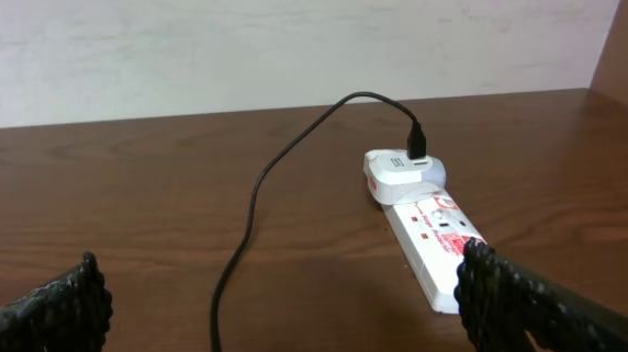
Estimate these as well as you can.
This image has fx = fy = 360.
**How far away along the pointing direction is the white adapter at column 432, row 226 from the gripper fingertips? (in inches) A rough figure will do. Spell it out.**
Seven inches.

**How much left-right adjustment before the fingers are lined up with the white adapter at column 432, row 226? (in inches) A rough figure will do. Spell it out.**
Right by five inches.

